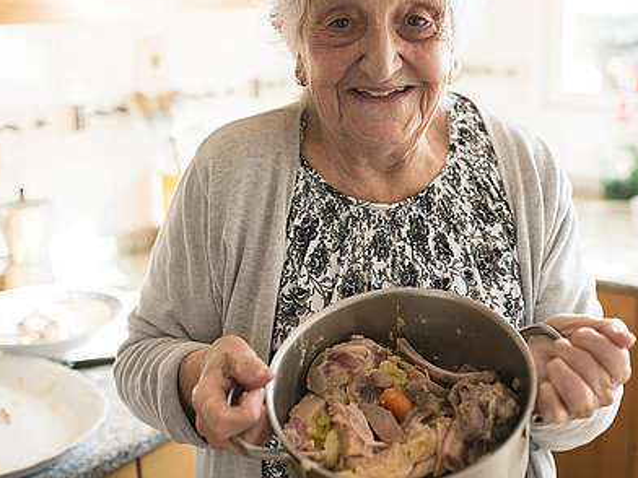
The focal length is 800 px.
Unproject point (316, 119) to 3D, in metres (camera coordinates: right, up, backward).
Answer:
(0.00, 0.17, -1.13)

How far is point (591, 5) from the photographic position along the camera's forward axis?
240 centimetres

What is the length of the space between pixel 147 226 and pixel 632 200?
135 cm

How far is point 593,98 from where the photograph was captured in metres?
2.40

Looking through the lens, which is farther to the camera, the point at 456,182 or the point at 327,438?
the point at 456,182

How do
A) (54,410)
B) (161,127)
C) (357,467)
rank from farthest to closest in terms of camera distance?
(161,127)
(54,410)
(357,467)

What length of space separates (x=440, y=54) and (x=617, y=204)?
1.52 metres

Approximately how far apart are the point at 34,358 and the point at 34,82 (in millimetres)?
663

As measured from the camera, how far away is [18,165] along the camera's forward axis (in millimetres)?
1770

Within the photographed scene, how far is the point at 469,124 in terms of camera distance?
1123 millimetres

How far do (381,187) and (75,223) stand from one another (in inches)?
42.2

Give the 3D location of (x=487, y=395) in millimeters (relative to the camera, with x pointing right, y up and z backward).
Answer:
(168, -156, -798)

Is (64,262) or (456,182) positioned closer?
(456,182)

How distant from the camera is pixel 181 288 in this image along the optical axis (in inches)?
42.5

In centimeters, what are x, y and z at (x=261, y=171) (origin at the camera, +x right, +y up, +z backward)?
(-8, 9, -107)

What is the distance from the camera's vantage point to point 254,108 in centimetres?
229

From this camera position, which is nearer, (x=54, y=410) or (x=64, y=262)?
(x=54, y=410)

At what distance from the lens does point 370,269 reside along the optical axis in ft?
3.39

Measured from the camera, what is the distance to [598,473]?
1.90 metres

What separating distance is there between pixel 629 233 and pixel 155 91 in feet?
4.21

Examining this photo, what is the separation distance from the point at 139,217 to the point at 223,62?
48cm

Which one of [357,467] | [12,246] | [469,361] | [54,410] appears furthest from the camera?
[12,246]

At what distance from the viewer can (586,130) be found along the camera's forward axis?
2420 mm
